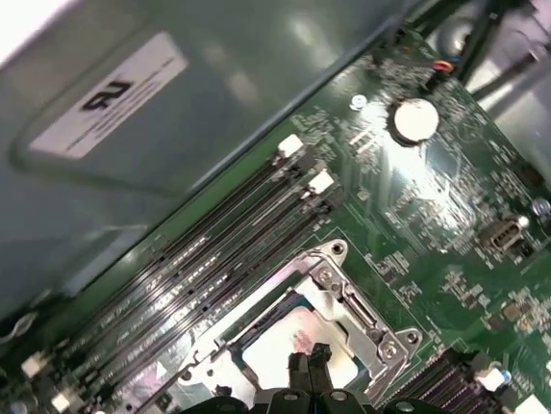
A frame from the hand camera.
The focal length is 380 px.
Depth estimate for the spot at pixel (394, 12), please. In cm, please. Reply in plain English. Seen from the camera, the spot at pixel (394, 12) lies at a depth of 17.0 centimetres.
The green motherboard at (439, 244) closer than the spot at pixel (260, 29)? No.
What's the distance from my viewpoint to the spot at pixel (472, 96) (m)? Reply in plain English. The estimated depth of the spot at pixel (472, 96) from the camera is 0.197 metres.
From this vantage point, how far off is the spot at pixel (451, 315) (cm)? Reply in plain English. The z-distance from the camera to the spot at pixel (451, 315) is 18.0 centimetres.
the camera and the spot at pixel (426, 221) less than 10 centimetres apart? No.
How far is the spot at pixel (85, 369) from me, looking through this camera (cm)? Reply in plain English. The spot at pixel (85, 369) has a depth from the camera of 17.7 centimetres.
